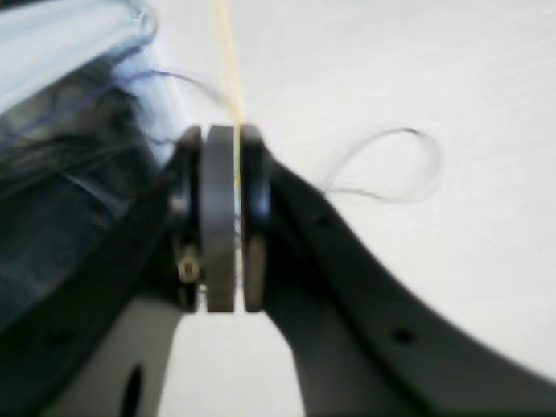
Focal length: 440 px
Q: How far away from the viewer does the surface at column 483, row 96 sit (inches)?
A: about 13.4 inches
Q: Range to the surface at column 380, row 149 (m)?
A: about 0.361 metres
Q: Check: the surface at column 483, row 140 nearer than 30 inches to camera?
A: yep
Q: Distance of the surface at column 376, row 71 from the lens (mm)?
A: about 335 millimetres
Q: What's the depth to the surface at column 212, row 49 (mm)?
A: about 331 millimetres
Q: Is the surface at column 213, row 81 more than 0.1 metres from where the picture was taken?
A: yep
